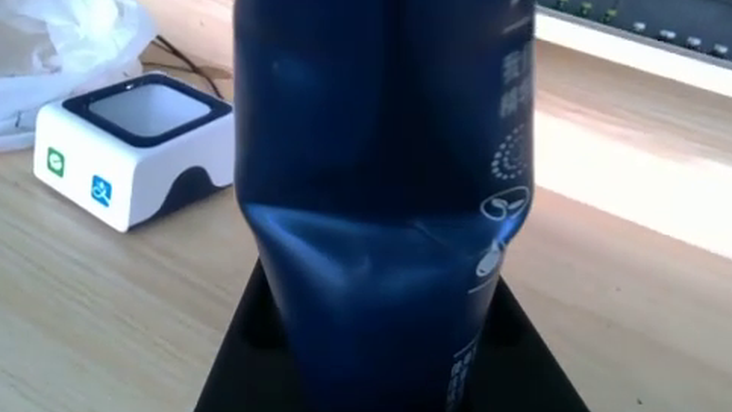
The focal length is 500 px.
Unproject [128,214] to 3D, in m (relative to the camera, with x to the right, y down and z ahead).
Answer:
(-0.150, 0.005, 0.306)

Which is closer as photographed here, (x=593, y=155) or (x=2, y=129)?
(x=2, y=129)

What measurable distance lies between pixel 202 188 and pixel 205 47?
1.236 ft

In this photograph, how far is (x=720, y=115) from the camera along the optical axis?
1.624 ft

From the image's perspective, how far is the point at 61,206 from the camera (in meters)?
0.32

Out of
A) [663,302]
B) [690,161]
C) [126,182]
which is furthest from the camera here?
[690,161]

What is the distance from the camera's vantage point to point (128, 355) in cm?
24.6

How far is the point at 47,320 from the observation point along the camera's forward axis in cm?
24.9

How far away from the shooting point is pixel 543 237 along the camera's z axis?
0.47 meters

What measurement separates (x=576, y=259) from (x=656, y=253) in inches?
4.41

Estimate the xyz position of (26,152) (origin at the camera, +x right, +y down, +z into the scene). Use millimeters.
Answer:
(-259, -41, 365)

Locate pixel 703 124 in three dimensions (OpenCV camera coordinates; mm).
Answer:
(317, -76, 502)

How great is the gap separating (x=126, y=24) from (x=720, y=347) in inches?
23.03

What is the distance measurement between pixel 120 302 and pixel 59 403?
67mm

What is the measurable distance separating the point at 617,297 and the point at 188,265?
33.4 cm

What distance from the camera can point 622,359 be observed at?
1.154ft

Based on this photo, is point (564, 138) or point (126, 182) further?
point (564, 138)

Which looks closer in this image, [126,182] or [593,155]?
[126,182]

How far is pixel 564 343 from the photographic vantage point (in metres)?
0.35

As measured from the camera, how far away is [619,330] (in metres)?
0.38

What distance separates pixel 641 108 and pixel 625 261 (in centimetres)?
15.5

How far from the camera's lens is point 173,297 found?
286 millimetres

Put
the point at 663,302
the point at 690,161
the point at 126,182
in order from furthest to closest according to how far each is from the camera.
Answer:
the point at 690,161
the point at 663,302
the point at 126,182
